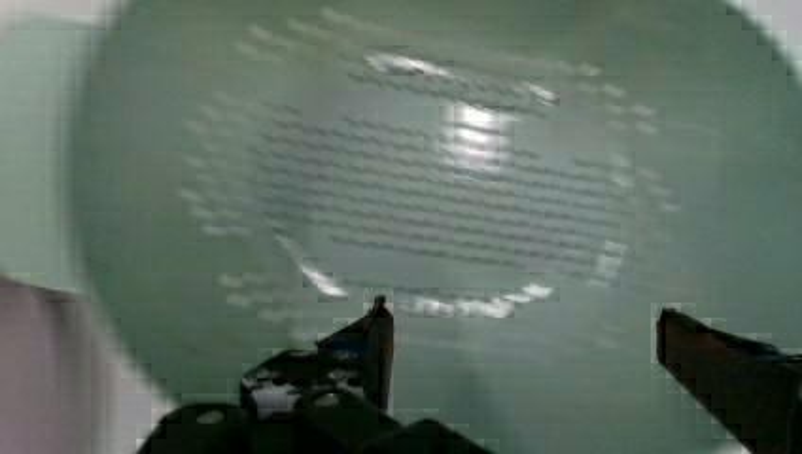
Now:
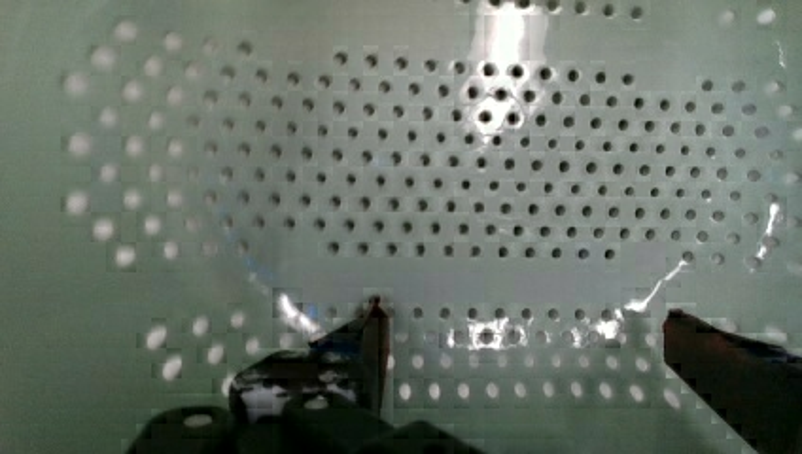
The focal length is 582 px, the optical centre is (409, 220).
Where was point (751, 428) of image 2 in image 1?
on the gripper
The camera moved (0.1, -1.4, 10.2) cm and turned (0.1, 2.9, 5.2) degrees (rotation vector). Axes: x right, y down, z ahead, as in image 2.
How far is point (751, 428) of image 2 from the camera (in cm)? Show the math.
Match in image 1: it moves with the camera, so can't triangulate
Depth by eye: about 13.0 cm
